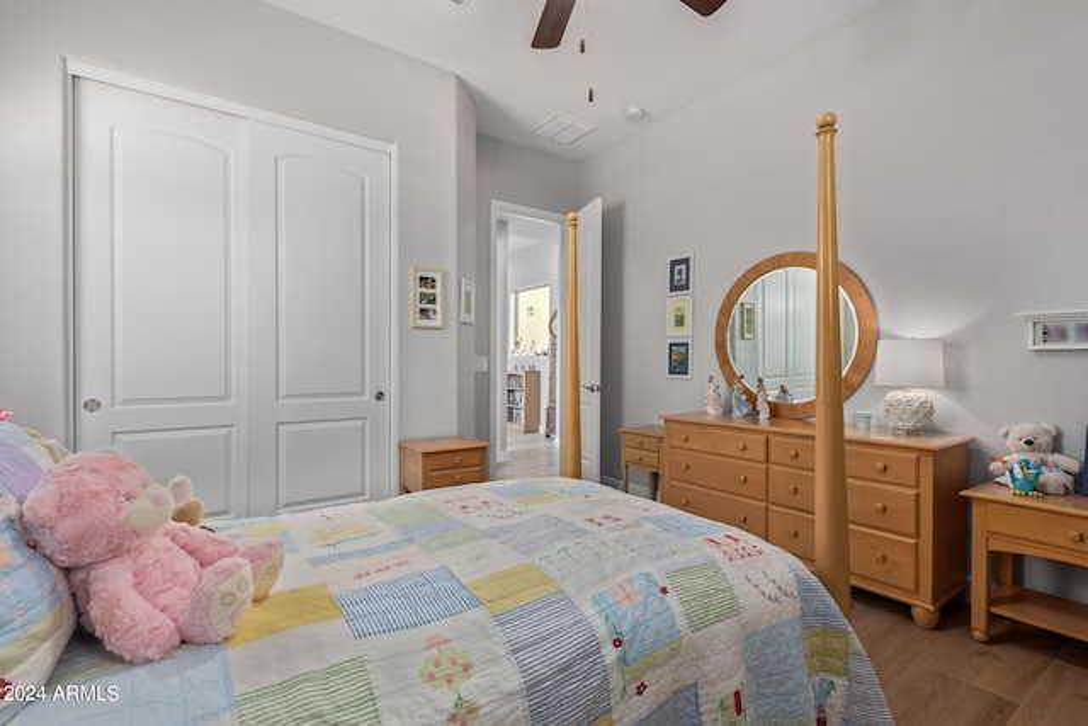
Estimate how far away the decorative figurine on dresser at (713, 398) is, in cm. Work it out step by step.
Edges: (711, 374), (715, 416)
Real span ~ 27.0 cm
Span in the image = sqrt((715 - 711)**2 + (416 - 374)**2) = 42 px
Focal length ~ 510 px
Distance from the camera = focal length * real span / span in the image = 510 * 27.0 / 42 = 327.9 cm
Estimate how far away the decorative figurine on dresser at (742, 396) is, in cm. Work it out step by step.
Edges: (742, 374), (743, 417)
Real span ~ 27.1 cm
Span in the image = sqrt((743 - 742)**2 + (417 - 374)**2) = 43 px
Distance from the camera = focal length * real span / span in the image = 510 * 27.1 / 43 = 321.4 cm
